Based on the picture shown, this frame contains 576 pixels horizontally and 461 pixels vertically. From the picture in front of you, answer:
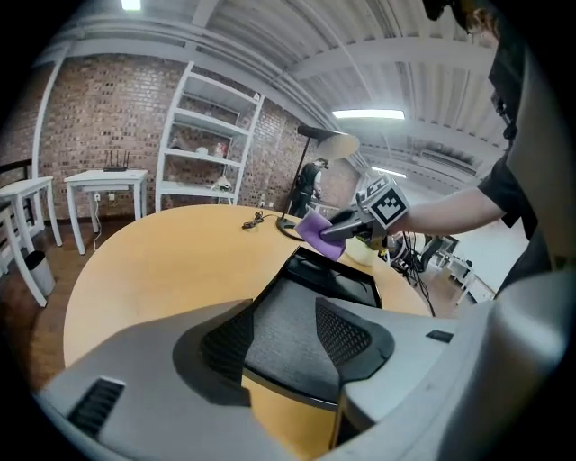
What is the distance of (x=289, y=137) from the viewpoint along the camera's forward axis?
8.240ft

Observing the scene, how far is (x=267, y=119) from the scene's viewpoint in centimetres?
207.8

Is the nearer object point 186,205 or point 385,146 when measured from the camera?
point 186,205

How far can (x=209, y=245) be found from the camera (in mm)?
336

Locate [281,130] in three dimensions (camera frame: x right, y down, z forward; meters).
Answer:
(-0.142, -1.938, 2.331)

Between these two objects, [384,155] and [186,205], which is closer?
[186,205]

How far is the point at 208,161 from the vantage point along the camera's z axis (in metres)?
1.771

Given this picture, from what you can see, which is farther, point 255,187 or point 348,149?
point 255,187

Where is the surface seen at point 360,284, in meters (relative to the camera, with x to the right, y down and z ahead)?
(0.203, 0.159, 0.342)

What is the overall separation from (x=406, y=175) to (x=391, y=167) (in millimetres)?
619

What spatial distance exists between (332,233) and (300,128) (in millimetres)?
535

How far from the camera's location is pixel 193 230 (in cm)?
37.6

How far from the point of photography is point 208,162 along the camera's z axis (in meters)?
1.781

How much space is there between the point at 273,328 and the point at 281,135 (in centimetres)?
297.5

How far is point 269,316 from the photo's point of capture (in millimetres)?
203

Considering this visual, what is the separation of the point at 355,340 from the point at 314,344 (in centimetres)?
15.7

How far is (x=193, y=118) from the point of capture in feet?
3.468
